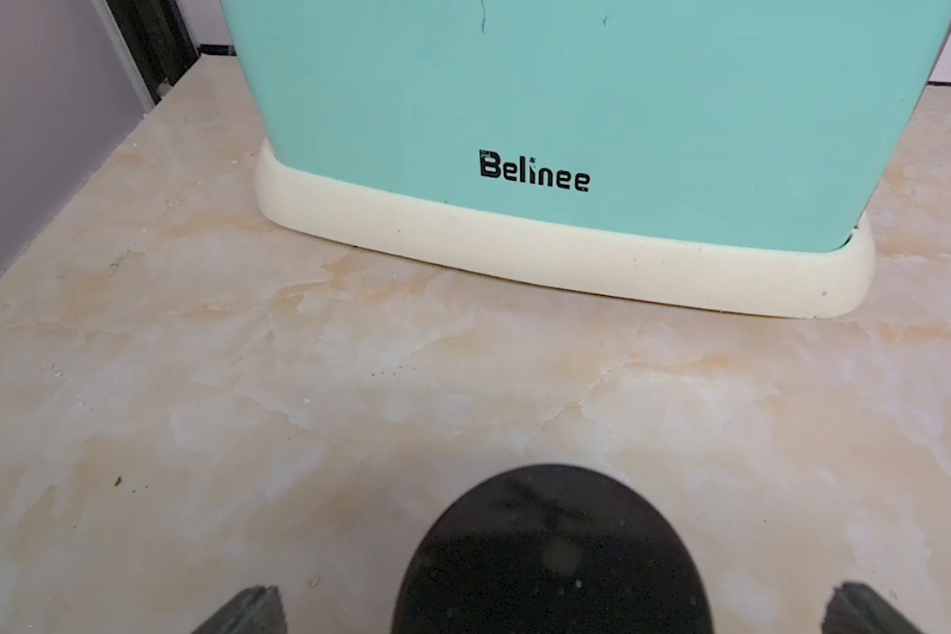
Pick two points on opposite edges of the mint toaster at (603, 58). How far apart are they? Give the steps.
True size ~ 23.1 cm
Edge pixels: (240, 58), (936, 58)
Size in the image = 936 - 240 = 696 px
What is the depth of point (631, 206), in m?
0.213
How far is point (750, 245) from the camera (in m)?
0.218
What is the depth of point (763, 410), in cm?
21.9
